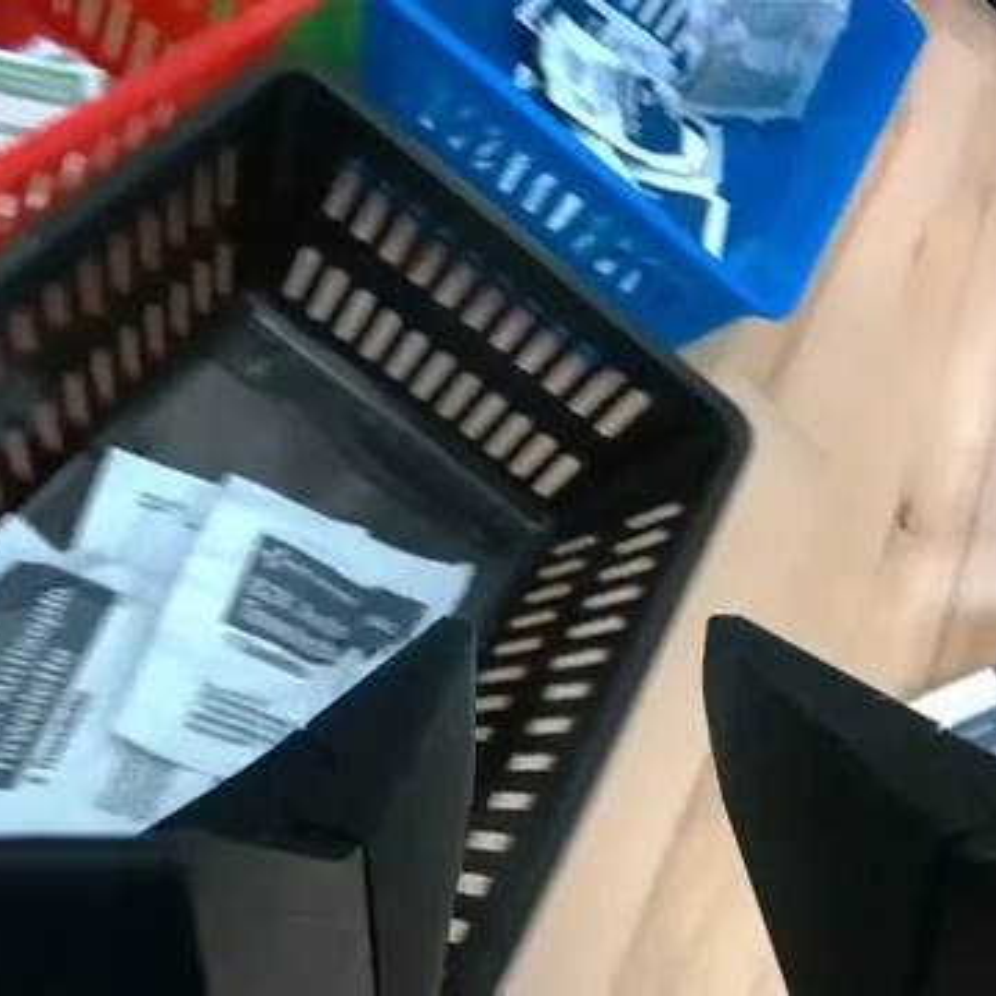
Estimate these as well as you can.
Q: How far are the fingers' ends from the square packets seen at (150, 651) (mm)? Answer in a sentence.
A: The square packets seen at (150, 651) is located 78 millimetres from the end effector's fingertips.
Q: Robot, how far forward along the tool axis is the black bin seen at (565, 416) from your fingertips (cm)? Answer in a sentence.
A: Along the tool axis, the black bin seen at (565, 416) sits beyond the tool tip by 8.4 centimetres.
